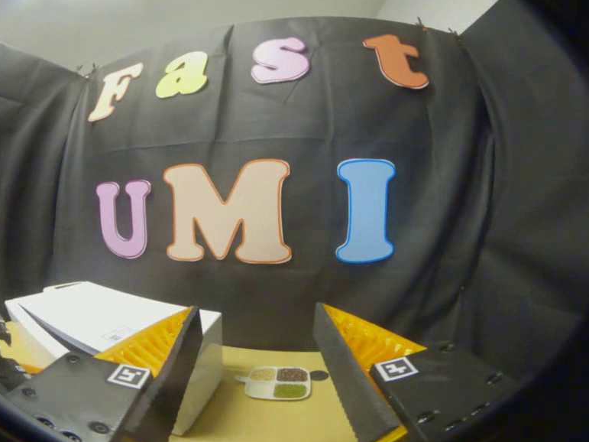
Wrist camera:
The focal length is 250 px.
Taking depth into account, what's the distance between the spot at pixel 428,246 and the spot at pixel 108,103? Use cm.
131.9
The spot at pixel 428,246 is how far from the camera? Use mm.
633
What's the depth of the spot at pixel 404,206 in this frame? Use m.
0.636
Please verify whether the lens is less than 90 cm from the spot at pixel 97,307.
yep
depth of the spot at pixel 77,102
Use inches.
27.9
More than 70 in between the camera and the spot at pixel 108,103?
nope
